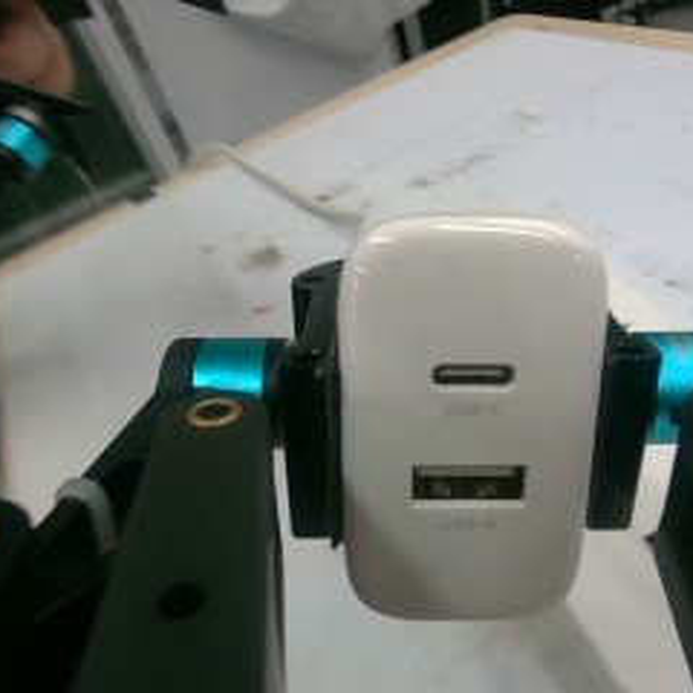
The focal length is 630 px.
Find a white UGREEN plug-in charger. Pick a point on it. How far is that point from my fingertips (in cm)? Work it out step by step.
Where the fingertips would meet: pixel (441, 382), depth ≈ 11.2 cm
White UGREEN plug-in charger: pixel (472, 295), depth ≈ 8.1 cm
Ahead = object depth - fingertip depth = 8.1 - 11.2 = -3.1 cm
Right of the fingertips ≈ 0.1 cm
Down from the fingertips ≈ -1.3 cm
Total distance = sqrt(ahead^2 + right^2 + down^2) = sqrt((-3.1)^2 + 0.1^2 + (-1.3)^2) = 3.4 cm
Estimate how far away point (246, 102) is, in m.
2.047
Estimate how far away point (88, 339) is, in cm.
37.7
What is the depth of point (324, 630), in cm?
20.1
